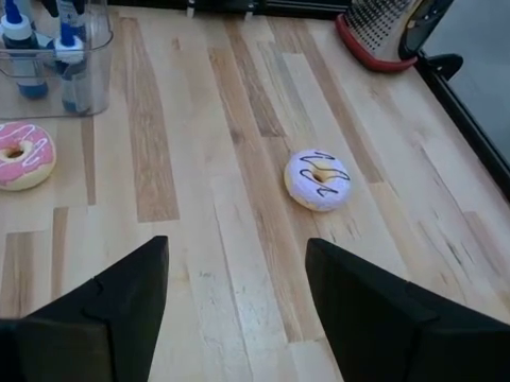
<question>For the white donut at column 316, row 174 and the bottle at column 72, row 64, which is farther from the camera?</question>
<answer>The white donut</answer>
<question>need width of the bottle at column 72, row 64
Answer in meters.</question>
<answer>0.030 m</answer>
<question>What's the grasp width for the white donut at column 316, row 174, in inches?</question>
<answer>3.2 in</answer>
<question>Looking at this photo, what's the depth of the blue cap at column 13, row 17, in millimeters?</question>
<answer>360 mm</answer>
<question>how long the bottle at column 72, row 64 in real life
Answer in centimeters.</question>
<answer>10.4 cm</answer>
